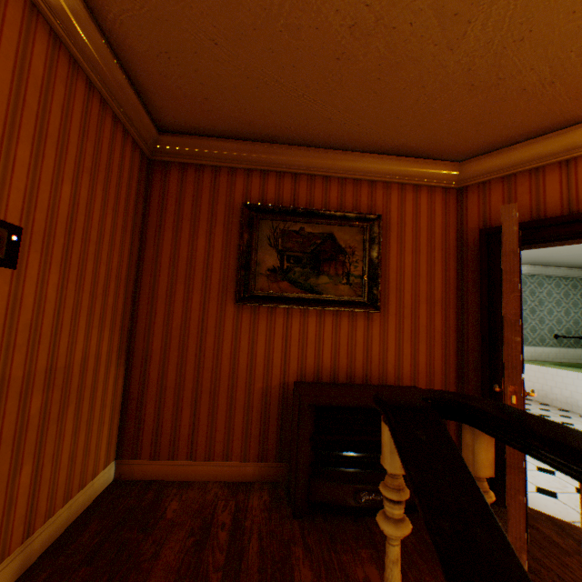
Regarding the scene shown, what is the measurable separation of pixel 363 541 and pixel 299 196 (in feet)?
9.42

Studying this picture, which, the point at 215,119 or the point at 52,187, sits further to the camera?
the point at 215,119

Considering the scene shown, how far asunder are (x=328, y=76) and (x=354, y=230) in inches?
52.1

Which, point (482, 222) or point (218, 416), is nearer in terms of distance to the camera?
point (218, 416)

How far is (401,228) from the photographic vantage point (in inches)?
119

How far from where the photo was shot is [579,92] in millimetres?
2080

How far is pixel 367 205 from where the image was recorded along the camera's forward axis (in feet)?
9.89

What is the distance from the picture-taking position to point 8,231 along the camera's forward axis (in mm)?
1385

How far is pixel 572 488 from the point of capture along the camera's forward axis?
111 inches

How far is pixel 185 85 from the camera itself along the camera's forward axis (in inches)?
87.1

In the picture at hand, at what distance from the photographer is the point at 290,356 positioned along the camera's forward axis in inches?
110

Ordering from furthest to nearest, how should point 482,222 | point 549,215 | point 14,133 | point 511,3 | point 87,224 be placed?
1. point 482,222
2. point 549,215
3. point 87,224
4. point 511,3
5. point 14,133

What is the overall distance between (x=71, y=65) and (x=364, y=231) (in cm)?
249

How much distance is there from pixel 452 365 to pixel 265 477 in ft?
6.92

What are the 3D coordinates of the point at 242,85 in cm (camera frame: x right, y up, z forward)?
(-37, 155, 218)

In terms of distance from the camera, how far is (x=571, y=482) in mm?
2953

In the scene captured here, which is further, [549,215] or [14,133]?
[549,215]

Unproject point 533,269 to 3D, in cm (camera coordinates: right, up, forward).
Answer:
(607, 54, 729)

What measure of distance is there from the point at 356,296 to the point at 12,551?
9.28 feet

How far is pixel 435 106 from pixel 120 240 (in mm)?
2761

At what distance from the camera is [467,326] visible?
9.50ft

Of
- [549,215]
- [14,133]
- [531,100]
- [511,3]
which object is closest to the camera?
[14,133]

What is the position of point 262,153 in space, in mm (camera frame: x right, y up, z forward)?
(-285, 1371, 2896)
